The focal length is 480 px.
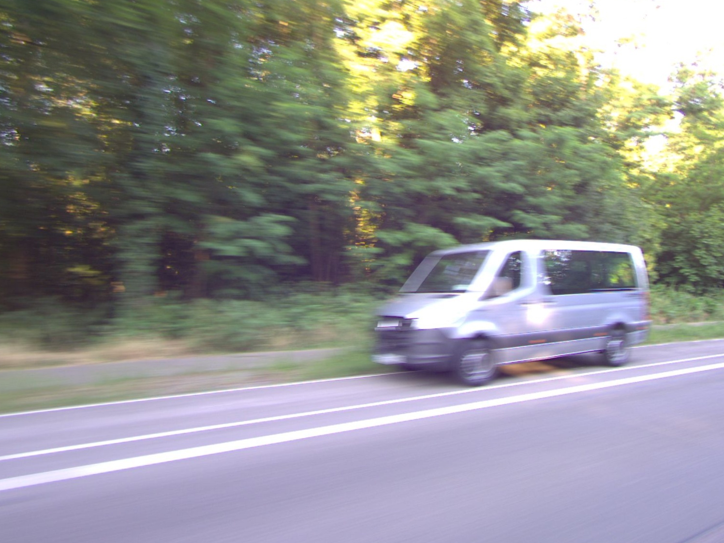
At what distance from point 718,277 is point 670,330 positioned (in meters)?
18.1

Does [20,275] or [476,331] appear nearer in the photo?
[476,331]

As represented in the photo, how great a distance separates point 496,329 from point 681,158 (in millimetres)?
32889

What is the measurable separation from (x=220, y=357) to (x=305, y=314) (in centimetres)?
340

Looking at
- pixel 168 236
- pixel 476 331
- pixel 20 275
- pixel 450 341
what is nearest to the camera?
pixel 450 341

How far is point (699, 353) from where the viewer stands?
10.4 meters

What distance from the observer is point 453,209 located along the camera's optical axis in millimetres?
17785

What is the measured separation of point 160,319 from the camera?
1123 cm

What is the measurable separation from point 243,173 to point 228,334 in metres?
3.71

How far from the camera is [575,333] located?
8441mm

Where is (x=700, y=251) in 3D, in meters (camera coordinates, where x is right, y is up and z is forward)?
(16.83, 0.97, 23.68)

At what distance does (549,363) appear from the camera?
929 centimetres

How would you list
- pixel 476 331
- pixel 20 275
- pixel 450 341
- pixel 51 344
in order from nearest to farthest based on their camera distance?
pixel 450 341 → pixel 476 331 → pixel 51 344 → pixel 20 275

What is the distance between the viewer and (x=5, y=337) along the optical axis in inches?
418

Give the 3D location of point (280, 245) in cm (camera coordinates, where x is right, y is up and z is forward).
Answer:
(-230, 71, 1346)

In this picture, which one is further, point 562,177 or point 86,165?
point 562,177

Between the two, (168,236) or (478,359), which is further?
(168,236)

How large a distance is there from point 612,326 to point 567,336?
1.32 m

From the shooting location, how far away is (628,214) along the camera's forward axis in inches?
717

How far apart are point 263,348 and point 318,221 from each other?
9.04 metres

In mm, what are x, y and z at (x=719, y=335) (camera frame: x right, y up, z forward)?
(10692, -1849, 14221)

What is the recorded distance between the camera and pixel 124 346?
33.4 feet

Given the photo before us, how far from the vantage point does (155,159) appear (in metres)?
11.3
